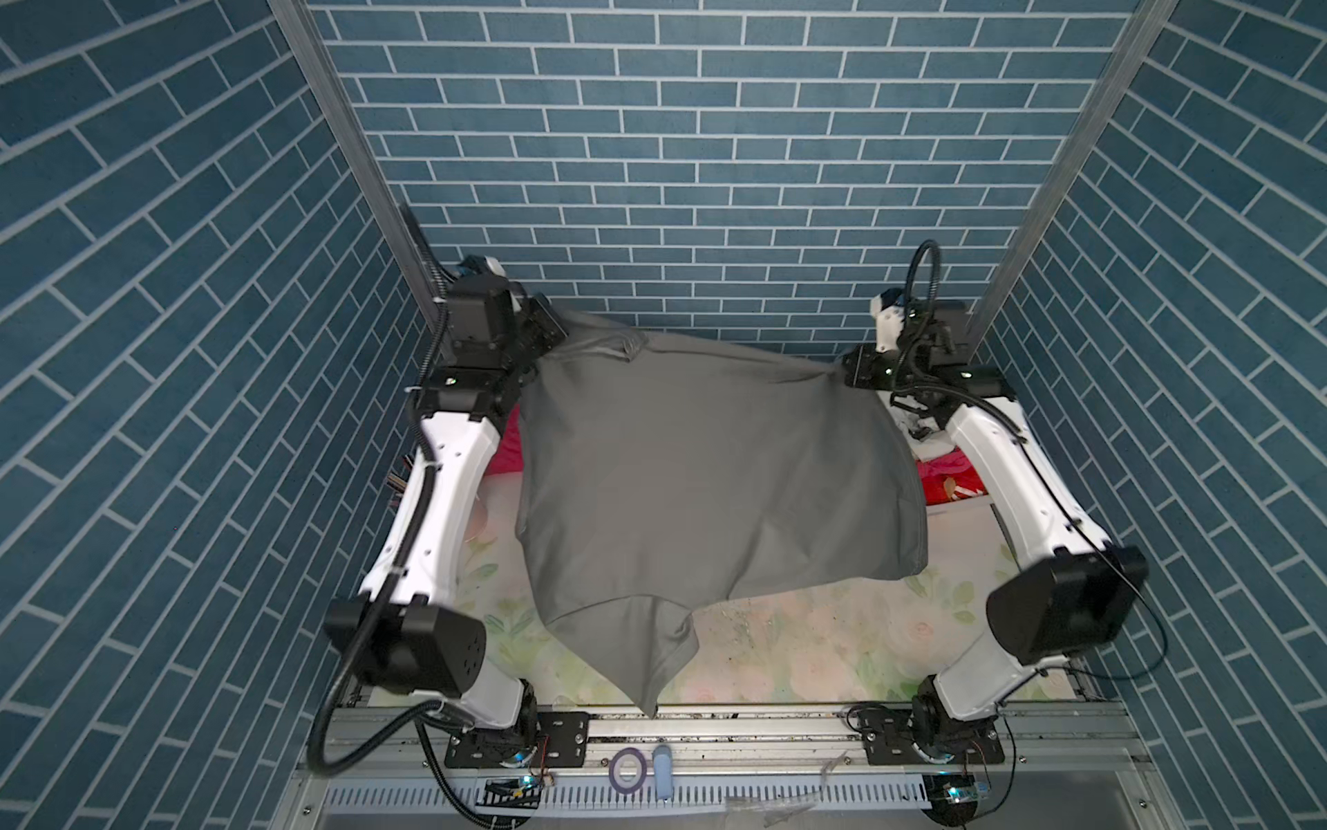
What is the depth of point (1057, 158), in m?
0.880
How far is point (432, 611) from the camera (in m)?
0.419
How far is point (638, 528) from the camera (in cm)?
60.5
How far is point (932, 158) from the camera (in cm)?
88.1
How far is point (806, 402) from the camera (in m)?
0.789
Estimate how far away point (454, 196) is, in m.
0.928
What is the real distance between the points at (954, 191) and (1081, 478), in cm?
54.8
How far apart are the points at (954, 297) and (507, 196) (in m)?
0.928
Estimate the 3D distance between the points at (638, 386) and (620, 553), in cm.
24.6
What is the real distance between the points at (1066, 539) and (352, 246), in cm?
107.1
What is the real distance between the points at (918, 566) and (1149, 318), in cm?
49.4
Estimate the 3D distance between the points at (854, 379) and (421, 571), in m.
0.581
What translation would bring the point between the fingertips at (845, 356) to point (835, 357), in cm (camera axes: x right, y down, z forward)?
-1.4, 0.1, 0.8
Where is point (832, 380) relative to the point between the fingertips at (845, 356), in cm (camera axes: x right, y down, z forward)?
-2.4, 3.9, -0.9
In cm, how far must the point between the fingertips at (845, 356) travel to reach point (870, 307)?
9.4
